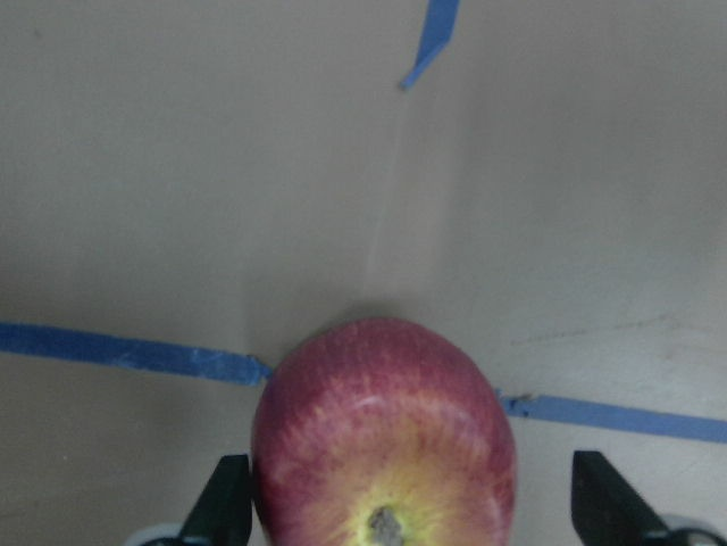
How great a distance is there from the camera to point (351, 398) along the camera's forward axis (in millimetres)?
128

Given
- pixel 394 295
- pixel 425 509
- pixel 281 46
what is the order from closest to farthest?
pixel 425 509 < pixel 281 46 < pixel 394 295

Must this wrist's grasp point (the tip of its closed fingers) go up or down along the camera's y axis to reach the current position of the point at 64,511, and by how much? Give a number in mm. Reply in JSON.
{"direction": "down", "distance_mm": 20}

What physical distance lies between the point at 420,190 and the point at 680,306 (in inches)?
4.52

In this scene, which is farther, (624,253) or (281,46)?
(624,253)

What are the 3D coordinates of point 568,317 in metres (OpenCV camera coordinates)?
(0.075, 0.016, 0.196)

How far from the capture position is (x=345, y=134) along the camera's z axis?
0.170m

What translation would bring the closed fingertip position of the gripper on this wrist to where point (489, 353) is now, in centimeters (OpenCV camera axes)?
(3.2, -2.9, 3.2)

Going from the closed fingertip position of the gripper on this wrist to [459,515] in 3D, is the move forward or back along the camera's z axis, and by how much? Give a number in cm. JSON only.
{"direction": "back", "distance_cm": 3.0}

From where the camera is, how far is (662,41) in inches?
7.26

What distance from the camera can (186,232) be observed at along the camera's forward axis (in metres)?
0.166

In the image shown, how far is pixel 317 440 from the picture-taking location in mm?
126

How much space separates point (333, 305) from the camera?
0.586ft

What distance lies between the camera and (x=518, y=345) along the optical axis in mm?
194

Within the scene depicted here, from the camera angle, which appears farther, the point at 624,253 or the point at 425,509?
the point at 624,253

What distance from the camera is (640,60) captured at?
0.184m

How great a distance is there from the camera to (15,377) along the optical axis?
0.163 metres

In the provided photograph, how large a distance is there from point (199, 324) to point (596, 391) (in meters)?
0.150

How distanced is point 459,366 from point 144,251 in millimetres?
102

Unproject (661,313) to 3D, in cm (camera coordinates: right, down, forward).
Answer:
(11.4, 1.5, 20.3)

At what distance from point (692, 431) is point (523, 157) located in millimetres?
136

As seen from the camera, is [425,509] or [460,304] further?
[460,304]

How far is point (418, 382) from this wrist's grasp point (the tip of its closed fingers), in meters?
0.043

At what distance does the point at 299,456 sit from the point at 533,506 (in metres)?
0.124

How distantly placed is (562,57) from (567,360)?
0.355ft

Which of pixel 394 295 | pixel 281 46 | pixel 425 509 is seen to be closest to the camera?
pixel 425 509

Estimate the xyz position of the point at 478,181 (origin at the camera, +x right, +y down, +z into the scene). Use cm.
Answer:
(3.8, -3.2, 18.1)
